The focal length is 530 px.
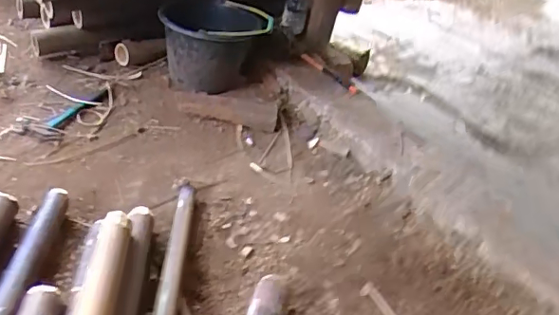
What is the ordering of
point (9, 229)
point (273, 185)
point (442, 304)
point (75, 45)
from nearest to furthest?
point (9, 229) → point (442, 304) → point (273, 185) → point (75, 45)

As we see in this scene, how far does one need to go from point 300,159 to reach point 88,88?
1.956ft

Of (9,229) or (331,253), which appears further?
(331,253)

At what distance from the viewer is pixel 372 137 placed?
1458mm

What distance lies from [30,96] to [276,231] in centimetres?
70.7

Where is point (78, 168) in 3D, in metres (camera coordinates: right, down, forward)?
(-0.453, 0.026, 1.155)

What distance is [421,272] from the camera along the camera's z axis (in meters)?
1.126

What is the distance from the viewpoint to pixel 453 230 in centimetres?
124.3

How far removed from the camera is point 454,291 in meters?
1.087

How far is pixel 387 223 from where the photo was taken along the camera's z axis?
1.223m

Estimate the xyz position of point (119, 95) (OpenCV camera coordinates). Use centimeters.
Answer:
(-42.6, -16.4, 136.3)

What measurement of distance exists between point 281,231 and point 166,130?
0.407m

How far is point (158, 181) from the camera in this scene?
1166mm

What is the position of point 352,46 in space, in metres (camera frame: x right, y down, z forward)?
(0.309, -0.476, 2.305)

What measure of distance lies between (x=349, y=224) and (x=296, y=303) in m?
0.241

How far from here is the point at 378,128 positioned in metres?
1.461

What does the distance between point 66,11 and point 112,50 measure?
169 mm

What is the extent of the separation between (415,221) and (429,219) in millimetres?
36

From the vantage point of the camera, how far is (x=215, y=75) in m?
1.465

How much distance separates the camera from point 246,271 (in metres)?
1.037

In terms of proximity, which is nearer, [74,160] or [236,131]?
[74,160]

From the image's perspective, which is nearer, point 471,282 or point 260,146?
point 471,282

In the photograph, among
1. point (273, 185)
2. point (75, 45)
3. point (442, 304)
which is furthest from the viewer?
point (75, 45)
